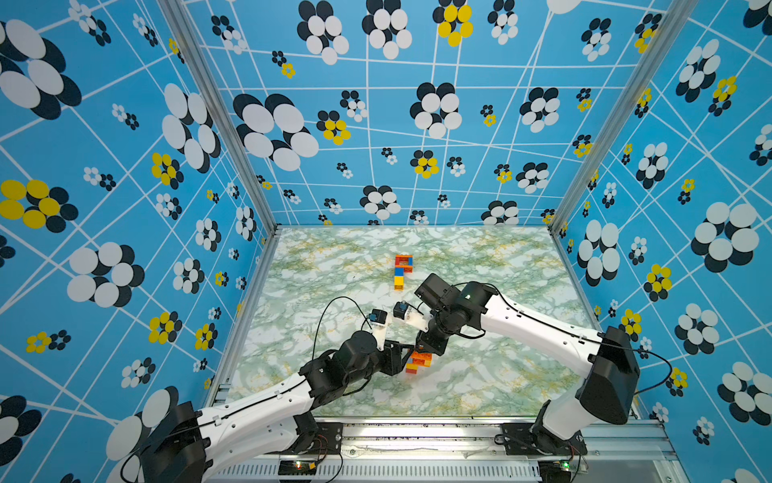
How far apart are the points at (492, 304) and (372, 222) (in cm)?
79.8
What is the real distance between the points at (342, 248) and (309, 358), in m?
0.432
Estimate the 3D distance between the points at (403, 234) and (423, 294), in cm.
58.7
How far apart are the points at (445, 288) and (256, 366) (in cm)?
63.3
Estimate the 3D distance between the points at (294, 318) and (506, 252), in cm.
80.8
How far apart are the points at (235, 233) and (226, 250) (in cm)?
9.0
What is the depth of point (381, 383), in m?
0.842
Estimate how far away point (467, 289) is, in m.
0.579
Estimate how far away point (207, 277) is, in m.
0.863
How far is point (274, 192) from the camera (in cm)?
112.7
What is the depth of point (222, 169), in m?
0.939
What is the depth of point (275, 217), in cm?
123.4
